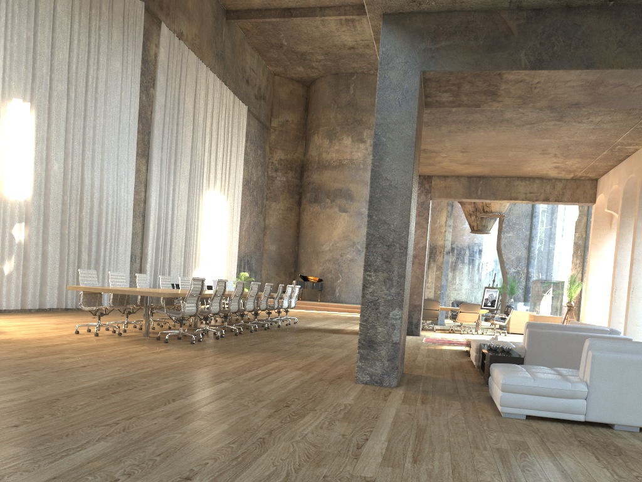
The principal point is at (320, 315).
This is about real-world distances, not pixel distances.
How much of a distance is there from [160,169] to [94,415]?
14923mm

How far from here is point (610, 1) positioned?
5.17 meters

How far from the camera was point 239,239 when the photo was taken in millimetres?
24839

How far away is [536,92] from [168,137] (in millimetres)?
13971

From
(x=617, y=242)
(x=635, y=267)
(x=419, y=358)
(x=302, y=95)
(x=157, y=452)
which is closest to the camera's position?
(x=157, y=452)

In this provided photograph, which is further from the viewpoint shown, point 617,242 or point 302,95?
point 302,95

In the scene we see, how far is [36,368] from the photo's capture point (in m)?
5.41

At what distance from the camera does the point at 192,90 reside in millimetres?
18939

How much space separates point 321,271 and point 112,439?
80.3 ft

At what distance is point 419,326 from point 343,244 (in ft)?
47.4

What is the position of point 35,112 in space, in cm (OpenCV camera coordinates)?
(-613, -435, 1183)

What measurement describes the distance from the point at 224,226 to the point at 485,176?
12437mm

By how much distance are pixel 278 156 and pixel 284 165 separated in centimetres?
52

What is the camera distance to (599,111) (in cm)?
807

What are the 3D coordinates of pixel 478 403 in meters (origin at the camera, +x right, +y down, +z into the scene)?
(1.48, 0.83, 5.19)

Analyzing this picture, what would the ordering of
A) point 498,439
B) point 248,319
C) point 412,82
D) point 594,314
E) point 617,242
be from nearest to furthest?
point 498,439 < point 412,82 < point 617,242 < point 594,314 < point 248,319

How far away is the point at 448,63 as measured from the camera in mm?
5575

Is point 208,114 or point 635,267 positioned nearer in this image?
point 635,267

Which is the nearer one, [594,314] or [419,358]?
[419,358]

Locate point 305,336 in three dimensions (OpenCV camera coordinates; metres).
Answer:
(-0.32, 0.42, 11.05)

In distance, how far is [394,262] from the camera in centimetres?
575

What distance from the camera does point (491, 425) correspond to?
14.2ft

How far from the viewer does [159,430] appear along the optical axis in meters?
3.52
